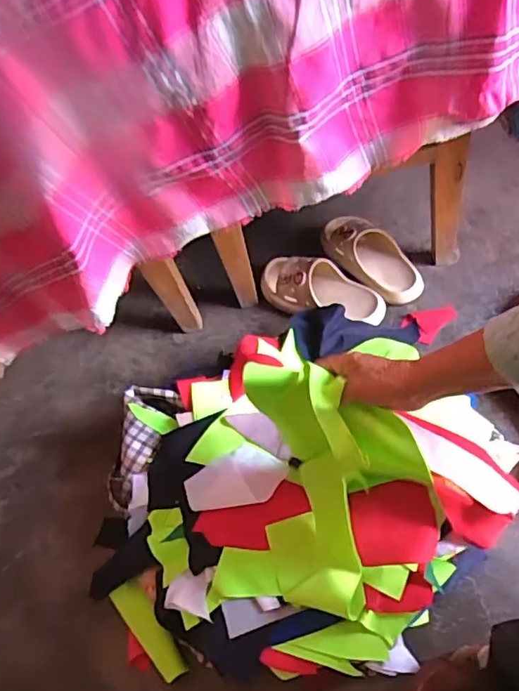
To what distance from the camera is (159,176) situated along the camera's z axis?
62.0 centimetres

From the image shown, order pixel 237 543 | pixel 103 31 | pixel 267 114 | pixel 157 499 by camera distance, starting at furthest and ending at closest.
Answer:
pixel 157 499, pixel 237 543, pixel 267 114, pixel 103 31

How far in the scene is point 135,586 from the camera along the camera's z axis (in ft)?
2.324

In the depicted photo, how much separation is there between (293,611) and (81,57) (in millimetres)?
596

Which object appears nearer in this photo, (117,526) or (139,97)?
(139,97)

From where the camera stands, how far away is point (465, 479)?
63.5 centimetres

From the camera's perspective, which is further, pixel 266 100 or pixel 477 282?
pixel 477 282

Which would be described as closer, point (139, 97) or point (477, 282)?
point (139, 97)

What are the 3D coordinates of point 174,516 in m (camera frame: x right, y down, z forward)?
(-0.101, 0.221, 0.700)

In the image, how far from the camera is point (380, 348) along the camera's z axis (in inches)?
30.58

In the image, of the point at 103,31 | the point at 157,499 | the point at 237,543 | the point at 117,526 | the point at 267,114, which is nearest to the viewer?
the point at 103,31

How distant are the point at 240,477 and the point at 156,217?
327mm

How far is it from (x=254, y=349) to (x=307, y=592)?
347mm

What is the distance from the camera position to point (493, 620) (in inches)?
24.04

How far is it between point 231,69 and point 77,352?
60.7 centimetres

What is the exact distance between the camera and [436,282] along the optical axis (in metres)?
0.914

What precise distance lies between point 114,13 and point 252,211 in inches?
8.97

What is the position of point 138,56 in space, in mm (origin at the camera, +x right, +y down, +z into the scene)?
(-96, -243, 521)

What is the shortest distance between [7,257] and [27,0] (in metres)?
0.355

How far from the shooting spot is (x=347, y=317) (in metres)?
0.862

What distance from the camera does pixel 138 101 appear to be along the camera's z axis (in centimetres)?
55.0

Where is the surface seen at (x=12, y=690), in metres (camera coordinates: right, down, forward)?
(-0.292, 0.424, 0.682)

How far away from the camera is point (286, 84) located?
523 millimetres
